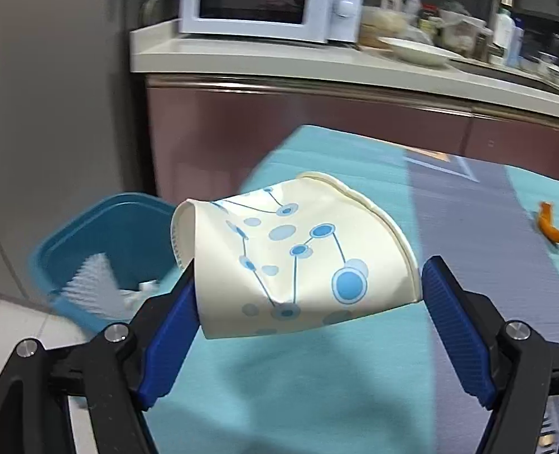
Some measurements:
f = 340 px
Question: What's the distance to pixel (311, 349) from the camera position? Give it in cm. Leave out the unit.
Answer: 23.2

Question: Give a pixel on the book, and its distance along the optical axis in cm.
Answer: no book visible

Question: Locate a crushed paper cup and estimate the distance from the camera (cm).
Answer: (289, 252), 11.9 centimetres

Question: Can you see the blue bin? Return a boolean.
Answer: true

